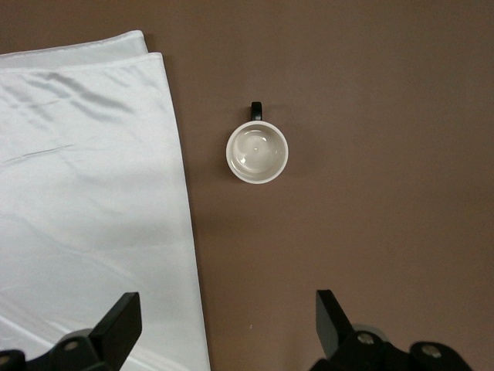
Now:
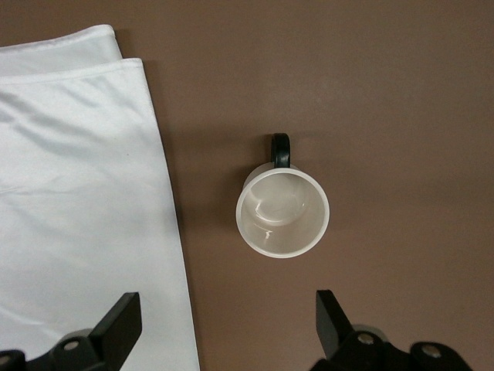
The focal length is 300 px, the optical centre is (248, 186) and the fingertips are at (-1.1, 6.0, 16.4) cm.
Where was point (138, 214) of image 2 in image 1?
[156, 164]
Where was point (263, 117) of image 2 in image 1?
[245, 94]
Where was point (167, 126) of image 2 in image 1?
[178, 100]
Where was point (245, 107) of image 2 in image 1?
[233, 87]
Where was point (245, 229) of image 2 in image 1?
[232, 165]
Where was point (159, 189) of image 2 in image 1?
[171, 145]
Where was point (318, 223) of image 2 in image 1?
[281, 160]
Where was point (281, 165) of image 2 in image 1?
[255, 120]
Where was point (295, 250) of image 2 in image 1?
[264, 178]
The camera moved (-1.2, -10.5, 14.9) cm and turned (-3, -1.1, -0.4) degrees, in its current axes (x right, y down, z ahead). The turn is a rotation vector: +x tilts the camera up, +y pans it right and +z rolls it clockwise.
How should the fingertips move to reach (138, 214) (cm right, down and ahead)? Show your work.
Match in image 1: (156, 164)
Lens distortion: small
Without the rotation = (156, 164) rotated by (3, 1.1, 0.4) degrees = (162, 148)
Parallax in y = 148 - 214 = -66 px
Pixels from centre = 148 - 186 = -38 px
Depth = (focal length × move down - pixels from centre × move ahead) / parallax = (300 × (-10.5) - (-38) × 14.9) / (-66) = (-3150 - (-566.2)) / (-66) = -2583.8 / (-66) = 39.1 cm
Right of the camera = (x - centre x) × depth / focal length = (138 - 248) × 39.1 / 300 = -14.3 cm
Down from the camera = (y - centre y) × depth / focal length = (214 - 186) × 39.1 / 300 = 3.6 cm
From the fingertips = (right, down, depth) - fingertips = (-14.3, 3.6, 39.1) - (-1.1, 6.0, 16.4) = (-13.2, -2.4, 22.7) cm
Is that point where the fingertips would close? no
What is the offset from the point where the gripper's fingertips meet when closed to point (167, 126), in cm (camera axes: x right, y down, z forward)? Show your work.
Match in image 1: (178, 100)
Lens distortion: small
Without the rotation = (178, 100) rotated by (3, 1.1, 0.4) degrees = (184, 83)
Parallax in y = 83 - 126 = -43 px
Pixels from centre = 83 - 186 = -103 px
Depth = (focal length × move down - pixels from centre × move ahead) / parallax = (300 × (-10.5) - (-103) × 14.9) / (-43) = (-3150 - (-1534.7)) / (-43) = -1615.3 / (-43) = 37.6 cm
Right of the camera = (x - centre x) × depth / focal length = (167 - 248) × 37.6 / 300 = -10.2 cm
Down from the camera = (y - centre y) × depth / focal length = (126 - 186) × 37.6 / 300 = -7.5 cm
From the fingertips = (right, down, depth) - fingertips = (-10.2, -7.5, 37.6) - (-1.1, 6.0, 16.4) = (-9.1, -13.5, 21.2) cm
Is that point where the fingertips would close? no
